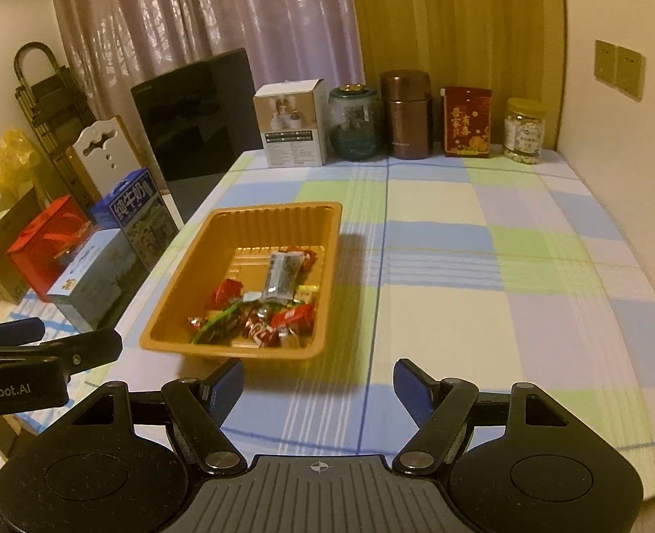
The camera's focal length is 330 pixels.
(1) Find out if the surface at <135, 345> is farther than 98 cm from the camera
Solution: No
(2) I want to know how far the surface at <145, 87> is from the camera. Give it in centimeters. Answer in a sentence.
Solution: The surface at <145, 87> appears at a camera distance of 81.0 cm.
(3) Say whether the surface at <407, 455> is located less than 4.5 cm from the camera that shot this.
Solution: No
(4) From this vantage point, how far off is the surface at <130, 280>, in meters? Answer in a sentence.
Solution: From the viewpoint of this photo, the surface at <130, 280> is 0.863 m away.
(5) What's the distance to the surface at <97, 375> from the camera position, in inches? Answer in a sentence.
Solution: From the lens, the surface at <97, 375> is about 14.4 in away.
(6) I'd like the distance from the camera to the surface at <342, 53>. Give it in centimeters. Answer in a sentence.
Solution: In this image, the depth of the surface at <342, 53> is roughly 133.4 cm.
